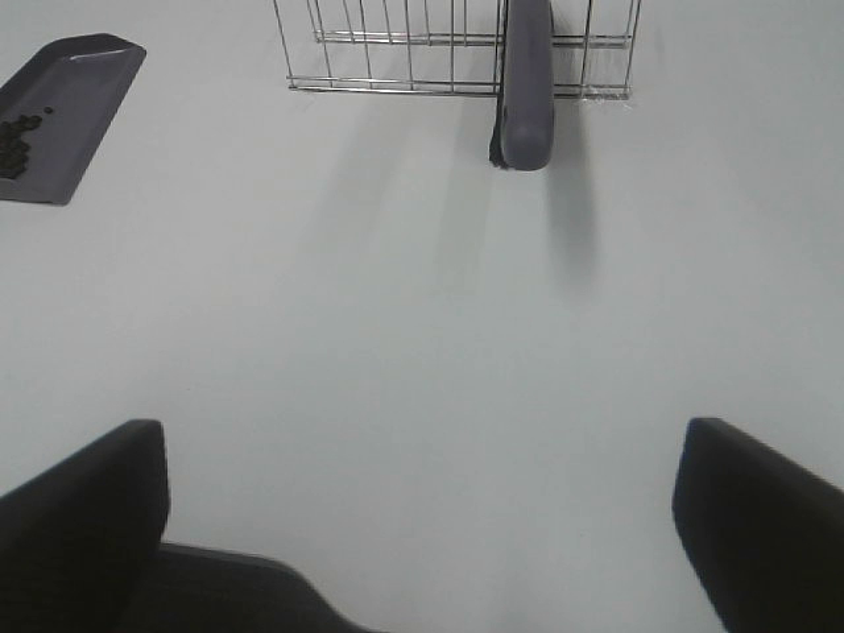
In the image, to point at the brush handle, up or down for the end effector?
Up
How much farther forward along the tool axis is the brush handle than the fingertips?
25.8 cm
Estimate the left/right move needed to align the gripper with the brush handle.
Right: 6.1 cm
